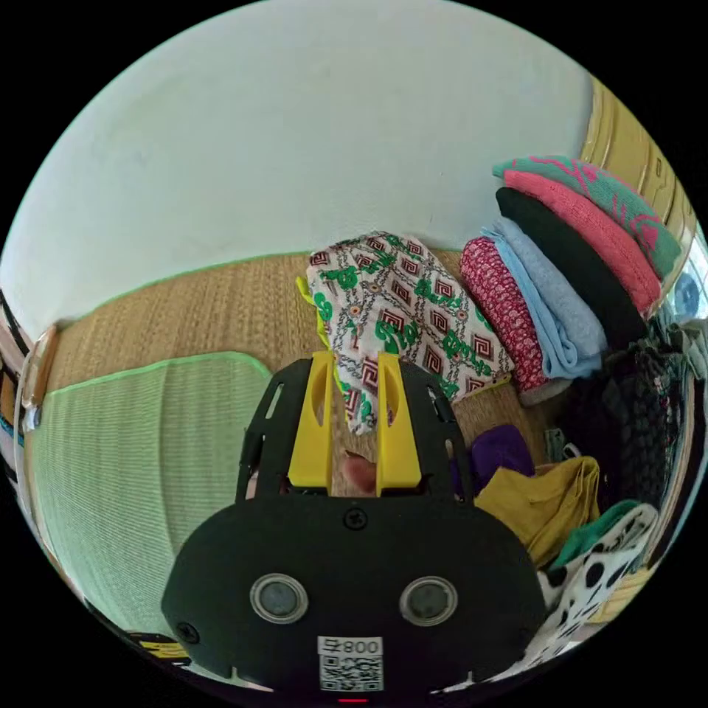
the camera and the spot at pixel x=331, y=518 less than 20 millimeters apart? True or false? false
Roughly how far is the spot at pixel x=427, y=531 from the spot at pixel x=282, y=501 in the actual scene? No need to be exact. 4 centimeters
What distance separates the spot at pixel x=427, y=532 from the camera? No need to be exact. 4 centimeters
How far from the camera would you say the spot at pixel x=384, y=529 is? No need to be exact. 4 centimeters
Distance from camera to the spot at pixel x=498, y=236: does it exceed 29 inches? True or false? false
